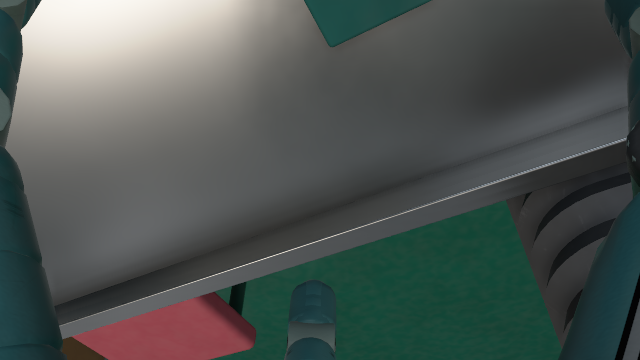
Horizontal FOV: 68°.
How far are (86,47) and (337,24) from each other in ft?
0.716

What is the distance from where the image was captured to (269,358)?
8.151 ft

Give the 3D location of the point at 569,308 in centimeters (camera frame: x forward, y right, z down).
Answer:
(41.1, 21.8, 11.2)

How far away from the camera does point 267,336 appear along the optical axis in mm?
2338

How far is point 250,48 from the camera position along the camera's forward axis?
40.4 centimetres

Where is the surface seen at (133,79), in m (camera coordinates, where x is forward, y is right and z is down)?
(0.427, -0.169, -0.091)

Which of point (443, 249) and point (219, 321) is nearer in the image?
point (219, 321)

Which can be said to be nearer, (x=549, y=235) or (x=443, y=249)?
(x=549, y=235)

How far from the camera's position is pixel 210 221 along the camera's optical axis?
1.802 feet

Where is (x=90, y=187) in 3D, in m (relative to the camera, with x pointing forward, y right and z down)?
(0.518, -0.253, 0.008)

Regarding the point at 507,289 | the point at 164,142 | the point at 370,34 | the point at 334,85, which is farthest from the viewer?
the point at 507,289

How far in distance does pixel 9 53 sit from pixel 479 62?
0.385 meters

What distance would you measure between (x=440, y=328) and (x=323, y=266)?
2.359ft

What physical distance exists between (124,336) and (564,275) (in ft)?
4.023

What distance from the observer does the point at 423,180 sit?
49.1 cm

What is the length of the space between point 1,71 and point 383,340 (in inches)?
95.41

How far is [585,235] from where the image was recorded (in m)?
0.413

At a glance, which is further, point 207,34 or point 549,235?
point 549,235

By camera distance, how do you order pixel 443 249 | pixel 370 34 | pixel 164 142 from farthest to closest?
1. pixel 443 249
2. pixel 164 142
3. pixel 370 34

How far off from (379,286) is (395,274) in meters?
0.105

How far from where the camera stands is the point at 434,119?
446mm

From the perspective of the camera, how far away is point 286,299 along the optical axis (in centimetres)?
212.2

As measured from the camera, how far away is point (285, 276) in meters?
2.009
